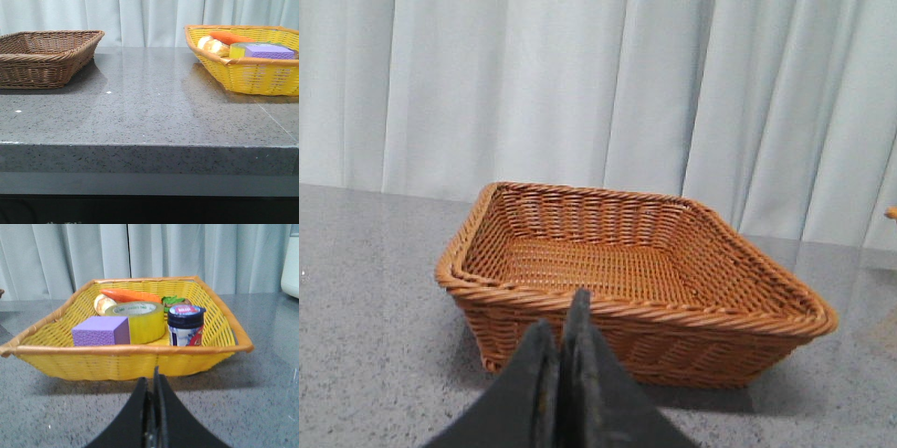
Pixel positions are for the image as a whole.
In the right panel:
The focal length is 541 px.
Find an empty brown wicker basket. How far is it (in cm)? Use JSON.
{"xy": [638, 281], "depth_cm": 50.3}
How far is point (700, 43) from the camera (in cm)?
73.5
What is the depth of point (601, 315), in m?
0.29
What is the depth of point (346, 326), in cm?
38.0
